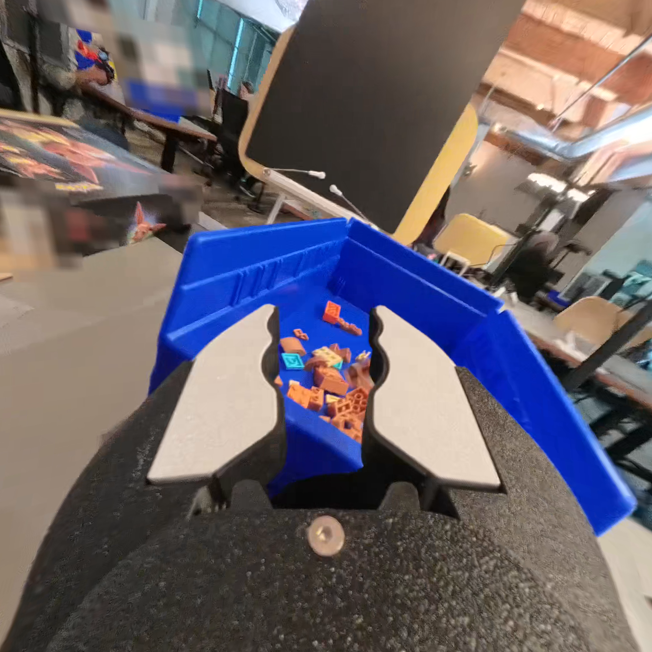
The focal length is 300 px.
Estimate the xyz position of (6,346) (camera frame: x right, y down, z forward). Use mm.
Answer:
(-263, 17, 247)

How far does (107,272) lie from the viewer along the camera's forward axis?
1.227 feet

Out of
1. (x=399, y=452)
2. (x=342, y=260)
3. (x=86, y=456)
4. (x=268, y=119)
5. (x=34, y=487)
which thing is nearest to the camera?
(x=399, y=452)

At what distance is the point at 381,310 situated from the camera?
0.12 meters

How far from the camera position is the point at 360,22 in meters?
0.45

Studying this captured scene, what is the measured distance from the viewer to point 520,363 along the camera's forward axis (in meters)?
0.23

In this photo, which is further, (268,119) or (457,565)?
(268,119)

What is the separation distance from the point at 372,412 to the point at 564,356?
1758 millimetres

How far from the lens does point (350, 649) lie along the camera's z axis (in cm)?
3.9

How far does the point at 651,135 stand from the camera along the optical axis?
11.301 ft

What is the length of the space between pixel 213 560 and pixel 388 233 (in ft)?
1.62

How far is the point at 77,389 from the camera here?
243mm

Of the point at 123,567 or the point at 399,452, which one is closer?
the point at 123,567

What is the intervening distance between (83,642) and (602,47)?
593.5 cm

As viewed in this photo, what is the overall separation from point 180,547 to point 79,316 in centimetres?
34.3

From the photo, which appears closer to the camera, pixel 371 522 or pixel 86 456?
pixel 371 522

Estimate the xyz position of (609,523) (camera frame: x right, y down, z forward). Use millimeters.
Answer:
(110, 76, 114)

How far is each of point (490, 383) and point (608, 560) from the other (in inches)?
11.98

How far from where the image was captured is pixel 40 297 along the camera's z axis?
0.30 meters

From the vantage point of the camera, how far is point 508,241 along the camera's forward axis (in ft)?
5.09

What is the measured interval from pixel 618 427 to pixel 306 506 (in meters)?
3.52

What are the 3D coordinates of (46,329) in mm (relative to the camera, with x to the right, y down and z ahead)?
(-255, 3, 274)

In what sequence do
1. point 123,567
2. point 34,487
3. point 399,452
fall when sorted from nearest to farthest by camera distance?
point 123,567 → point 399,452 → point 34,487
